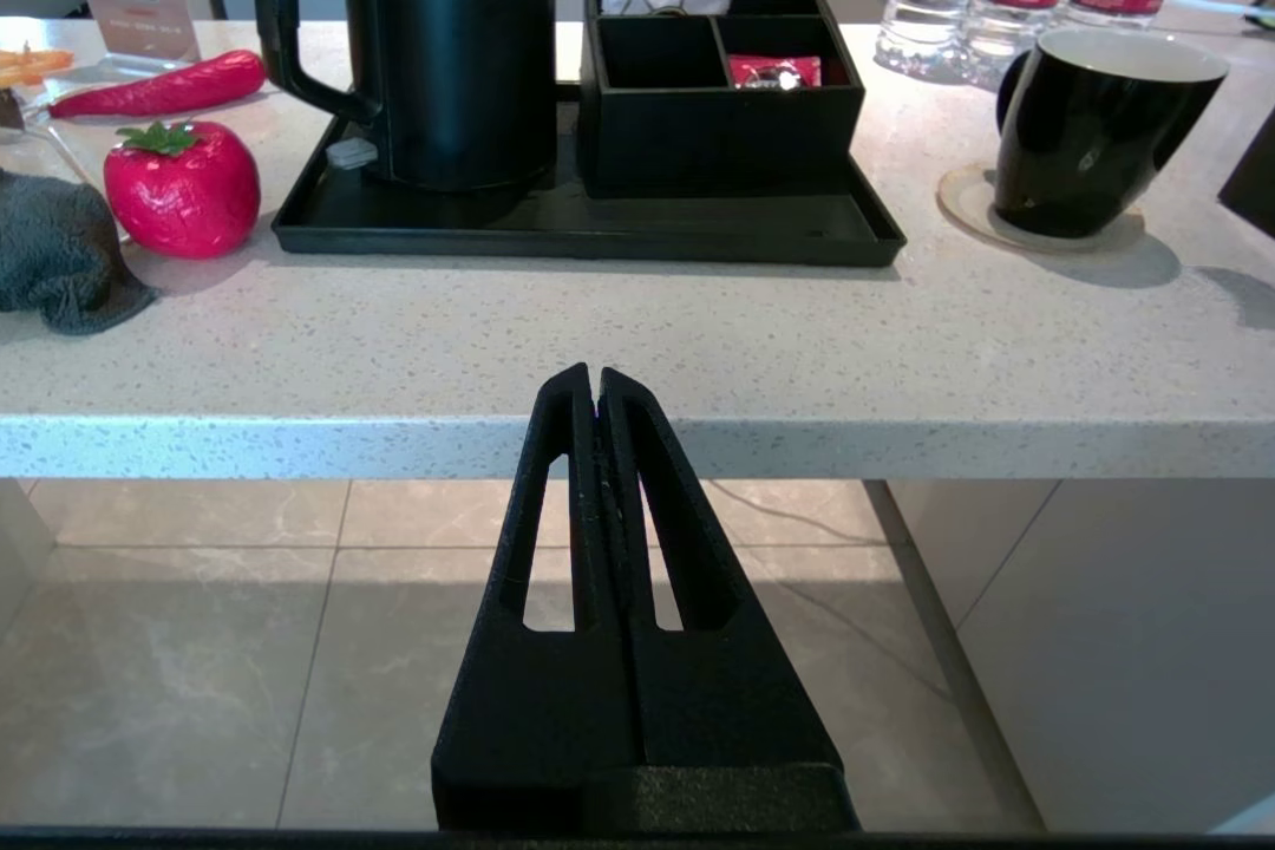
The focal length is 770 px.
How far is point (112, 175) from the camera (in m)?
0.40
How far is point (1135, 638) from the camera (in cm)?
84.2
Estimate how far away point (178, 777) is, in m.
1.16
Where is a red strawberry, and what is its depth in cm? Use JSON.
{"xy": [183, 188], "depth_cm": 39.6}
